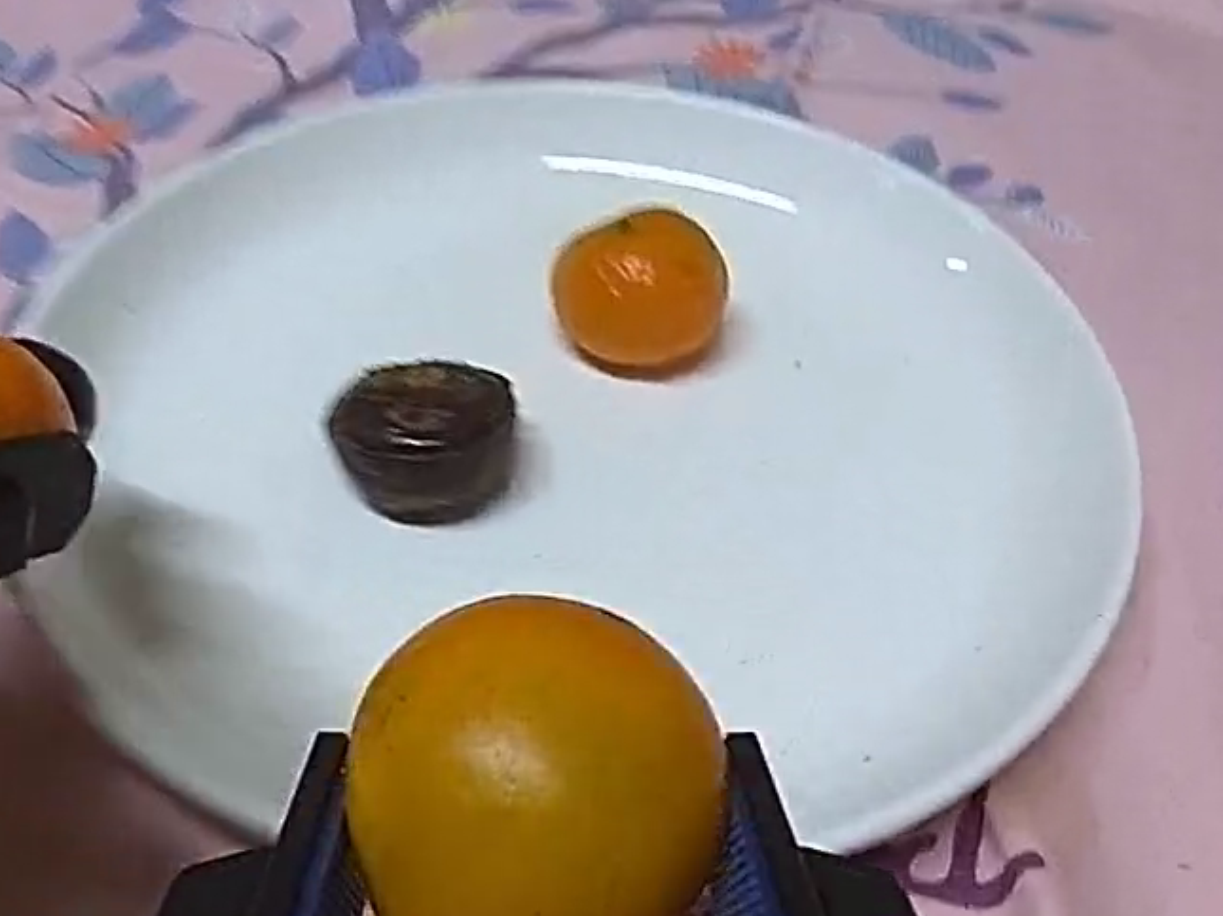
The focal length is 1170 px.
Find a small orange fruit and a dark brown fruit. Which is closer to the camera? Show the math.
Small orange fruit: at (537, 759), depth: about 9.8 cm
Dark brown fruit: at (421, 435), depth: about 24.3 cm
Compare the depths: 9.8 < 24.3
Closer: small orange fruit
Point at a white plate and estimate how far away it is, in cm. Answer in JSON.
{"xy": [875, 520], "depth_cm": 25.6}
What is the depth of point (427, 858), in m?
0.097
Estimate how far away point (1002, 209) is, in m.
0.354
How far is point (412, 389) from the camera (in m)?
0.252
